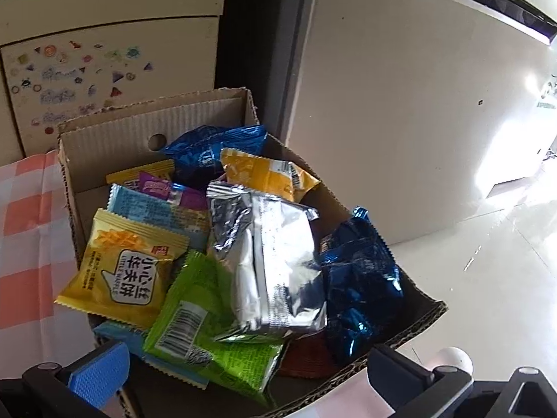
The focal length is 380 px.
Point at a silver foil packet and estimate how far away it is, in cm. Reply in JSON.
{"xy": [260, 242], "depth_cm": 20.1}
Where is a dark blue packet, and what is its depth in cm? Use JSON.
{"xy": [360, 269], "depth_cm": 19.8}
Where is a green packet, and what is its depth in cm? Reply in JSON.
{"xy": [193, 317], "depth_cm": 19.9}
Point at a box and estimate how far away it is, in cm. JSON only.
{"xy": [171, 412], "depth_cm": 20.6}
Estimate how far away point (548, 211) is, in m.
1.01
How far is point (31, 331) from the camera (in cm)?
25.7
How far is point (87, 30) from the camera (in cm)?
33.8
